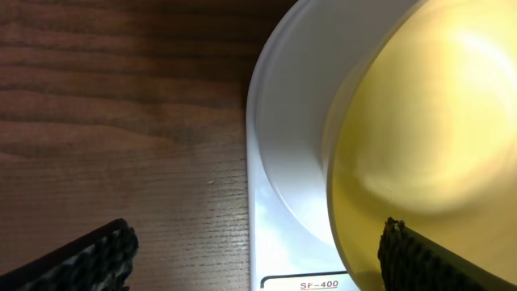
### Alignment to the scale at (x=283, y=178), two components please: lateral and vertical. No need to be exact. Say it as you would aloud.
Right by twelve millimetres, then up by five millimetres.

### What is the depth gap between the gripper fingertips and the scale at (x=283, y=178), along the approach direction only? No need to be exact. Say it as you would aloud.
Thirty-two millimetres.

